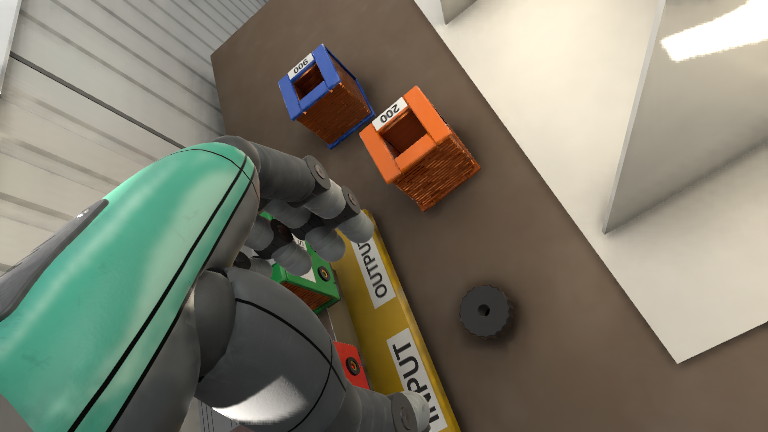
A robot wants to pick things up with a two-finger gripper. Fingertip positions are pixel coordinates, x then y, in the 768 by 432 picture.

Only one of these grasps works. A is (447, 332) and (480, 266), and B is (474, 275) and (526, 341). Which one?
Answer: B

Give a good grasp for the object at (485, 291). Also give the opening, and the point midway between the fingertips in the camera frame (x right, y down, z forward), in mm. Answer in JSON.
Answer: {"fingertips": [[472, 351], [508, 276]], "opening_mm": 57, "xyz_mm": [73, 66, 314]}

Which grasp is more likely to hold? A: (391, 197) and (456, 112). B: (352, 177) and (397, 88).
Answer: A

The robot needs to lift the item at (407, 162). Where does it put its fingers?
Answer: [[381, 182], [461, 117]]

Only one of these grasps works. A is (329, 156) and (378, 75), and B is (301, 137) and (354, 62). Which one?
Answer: B

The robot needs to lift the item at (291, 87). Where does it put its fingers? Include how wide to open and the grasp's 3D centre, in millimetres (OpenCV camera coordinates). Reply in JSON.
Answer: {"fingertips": [[297, 123], [358, 71]], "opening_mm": 80, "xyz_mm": [-55, -114, 446]}

